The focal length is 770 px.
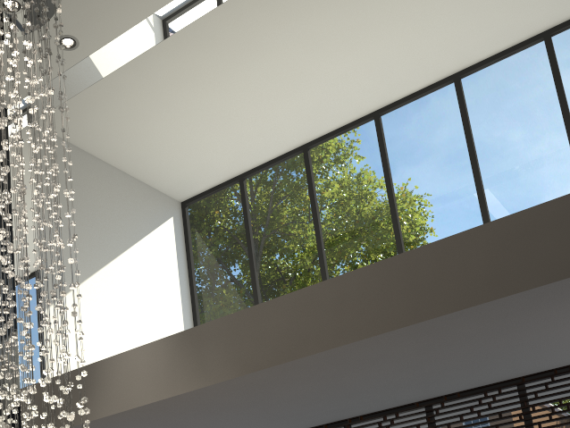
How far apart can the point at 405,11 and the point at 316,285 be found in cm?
296

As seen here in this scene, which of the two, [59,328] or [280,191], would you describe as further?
[280,191]

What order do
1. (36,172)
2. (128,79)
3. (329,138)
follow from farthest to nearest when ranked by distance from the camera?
1. (329,138)
2. (128,79)
3. (36,172)

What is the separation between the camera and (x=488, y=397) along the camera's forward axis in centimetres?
682

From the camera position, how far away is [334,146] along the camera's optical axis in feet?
28.7

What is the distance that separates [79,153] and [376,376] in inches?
163

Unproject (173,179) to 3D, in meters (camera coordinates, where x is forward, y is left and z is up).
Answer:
(9.19, 1.29, 0.39)

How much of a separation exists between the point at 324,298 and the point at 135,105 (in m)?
3.43

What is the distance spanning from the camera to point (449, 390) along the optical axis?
6.87 metres

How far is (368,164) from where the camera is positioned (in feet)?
27.7

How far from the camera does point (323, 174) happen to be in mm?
8700

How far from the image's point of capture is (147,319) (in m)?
8.27

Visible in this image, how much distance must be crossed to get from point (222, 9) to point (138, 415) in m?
3.46

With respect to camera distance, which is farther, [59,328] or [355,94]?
[355,94]

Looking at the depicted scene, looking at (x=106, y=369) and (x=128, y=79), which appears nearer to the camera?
(x=106, y=369)

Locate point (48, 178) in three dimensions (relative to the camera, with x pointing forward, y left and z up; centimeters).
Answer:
(610, 183, 27)

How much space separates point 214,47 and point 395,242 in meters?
2.52

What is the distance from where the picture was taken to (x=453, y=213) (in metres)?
7.72

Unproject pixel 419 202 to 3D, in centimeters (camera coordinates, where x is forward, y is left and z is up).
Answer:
(796, -133, 9)

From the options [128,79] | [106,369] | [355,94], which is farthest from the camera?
[355,94]

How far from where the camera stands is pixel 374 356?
5.58 metres

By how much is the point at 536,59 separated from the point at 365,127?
1749 millimetres

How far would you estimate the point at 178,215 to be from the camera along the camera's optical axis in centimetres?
953
